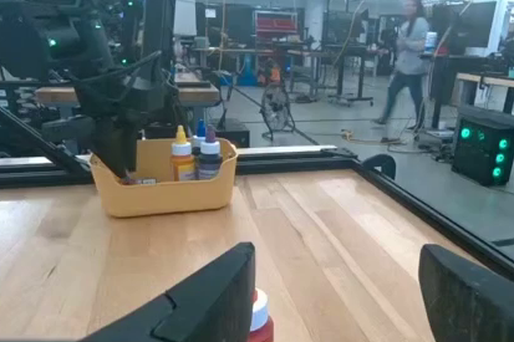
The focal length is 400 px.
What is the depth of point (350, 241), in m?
0.527
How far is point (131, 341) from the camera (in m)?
0.058
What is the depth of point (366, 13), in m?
4.435
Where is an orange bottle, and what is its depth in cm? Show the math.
Location: (182, 158)
Opposite edges: (177, 126), (185, 180)
Span in pixels = sqrt((185 - 177)^2 + (180 - 126)^2) = 55 px
True span: about 7.9 cm
Depth = focal length * true span / span in pixels = 400 * 7.9 / 55 = 57.5 cm
